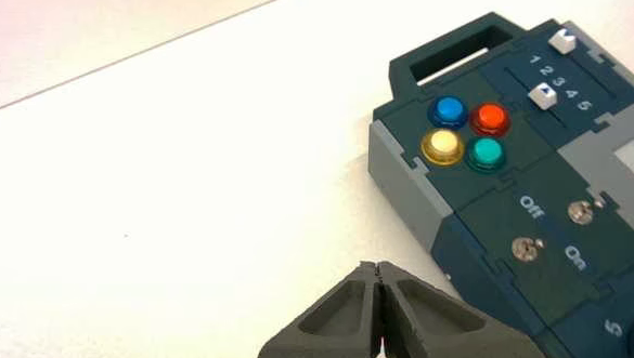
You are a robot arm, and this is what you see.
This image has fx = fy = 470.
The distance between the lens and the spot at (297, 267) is 41 centimetres.
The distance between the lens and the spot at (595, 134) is 36 centimetres.
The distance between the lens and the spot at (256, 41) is 55 centimetres.
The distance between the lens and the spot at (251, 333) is 39 centimetres.
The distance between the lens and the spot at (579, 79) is 39 centimetres.
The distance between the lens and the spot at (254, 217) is 44 centimetres.
